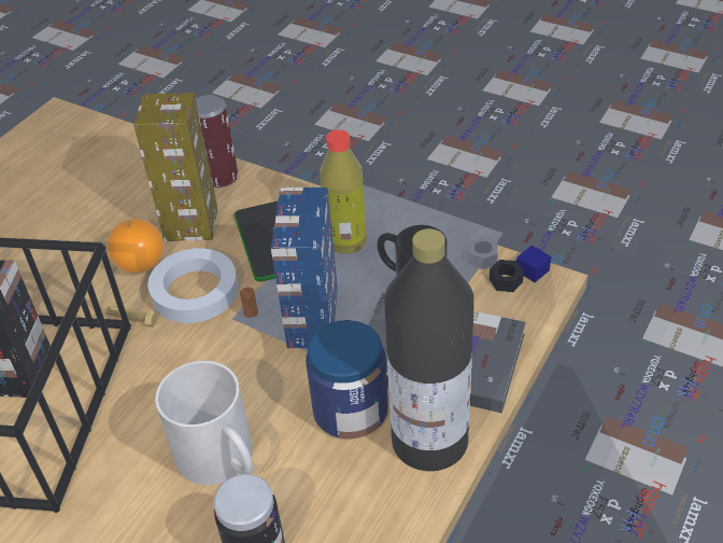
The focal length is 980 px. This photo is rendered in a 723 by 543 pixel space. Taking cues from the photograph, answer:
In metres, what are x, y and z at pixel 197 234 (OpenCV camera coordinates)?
(-0.229, -0.052, 1.371)

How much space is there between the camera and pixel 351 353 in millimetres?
1065

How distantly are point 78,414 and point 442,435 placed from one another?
16.54 inches

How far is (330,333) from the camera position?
1088 mm

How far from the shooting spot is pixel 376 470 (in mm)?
1094

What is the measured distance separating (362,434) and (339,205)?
12.62 inches

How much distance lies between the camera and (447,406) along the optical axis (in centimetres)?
101.1

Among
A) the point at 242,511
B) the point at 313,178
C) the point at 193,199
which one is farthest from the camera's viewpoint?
the point at 313,178

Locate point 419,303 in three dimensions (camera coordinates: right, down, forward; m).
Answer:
(0.054, 0.030, 0.919)

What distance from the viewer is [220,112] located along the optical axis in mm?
1372

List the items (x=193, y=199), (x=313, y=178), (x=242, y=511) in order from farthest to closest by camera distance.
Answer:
1. (x=313, y=178)
2. (x=193, y=199)
3. (x=242, y=511)

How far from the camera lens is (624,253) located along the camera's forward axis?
2.403 meters

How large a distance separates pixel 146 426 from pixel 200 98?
48.8 centimetres

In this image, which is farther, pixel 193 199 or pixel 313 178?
pixel 313 178

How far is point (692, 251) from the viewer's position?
2.396 meters

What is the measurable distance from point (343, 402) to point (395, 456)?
0.094 metres

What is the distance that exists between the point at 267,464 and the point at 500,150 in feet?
5.823

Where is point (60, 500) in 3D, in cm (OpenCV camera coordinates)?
(-32.9, 25.0, 107.7)

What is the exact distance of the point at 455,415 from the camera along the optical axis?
1.030 metres

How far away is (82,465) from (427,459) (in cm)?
39.3

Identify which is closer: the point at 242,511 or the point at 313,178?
the point at 242,511

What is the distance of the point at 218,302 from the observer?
4.145 feet
